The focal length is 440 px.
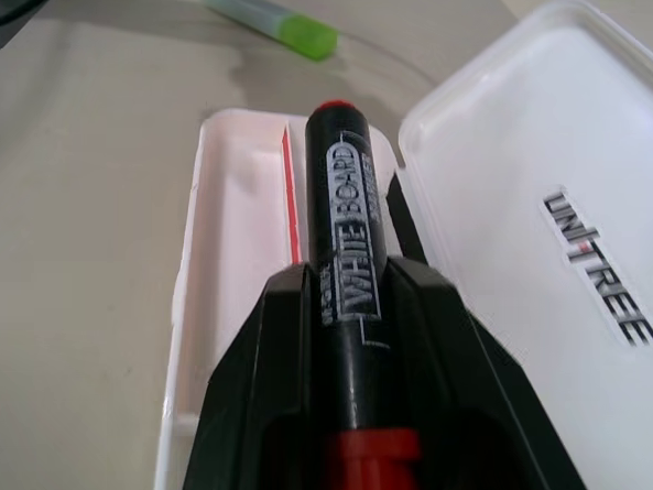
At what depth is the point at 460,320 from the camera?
69mm

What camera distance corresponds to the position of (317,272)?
0.087 m

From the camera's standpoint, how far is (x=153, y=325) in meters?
0.151

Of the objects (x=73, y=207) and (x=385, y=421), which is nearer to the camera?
(x=385, y=421)

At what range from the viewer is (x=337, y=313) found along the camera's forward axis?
0.077 m

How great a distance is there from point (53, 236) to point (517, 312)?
177 mm

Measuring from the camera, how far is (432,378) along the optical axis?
62 millimetres

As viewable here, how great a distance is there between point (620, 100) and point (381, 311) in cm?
12.9

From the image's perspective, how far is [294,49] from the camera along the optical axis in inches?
11.37

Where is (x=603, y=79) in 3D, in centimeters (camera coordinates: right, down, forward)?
(9.8, -5.8, 15.4)

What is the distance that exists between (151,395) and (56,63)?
8.45 inches

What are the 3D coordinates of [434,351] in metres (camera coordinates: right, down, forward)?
(0.016, 0.016, 0.064)

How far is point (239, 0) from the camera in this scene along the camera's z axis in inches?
11.40

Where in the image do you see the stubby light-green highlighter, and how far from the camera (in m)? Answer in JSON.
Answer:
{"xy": [271, 21], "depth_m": 0.282}

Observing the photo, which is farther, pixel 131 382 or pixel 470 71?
pixel 470 71

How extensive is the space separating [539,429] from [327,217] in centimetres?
5.5

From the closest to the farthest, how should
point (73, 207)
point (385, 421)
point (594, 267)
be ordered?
point (385, 421) → point (594, 267) → point (73, 207)

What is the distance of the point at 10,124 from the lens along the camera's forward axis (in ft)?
0.680
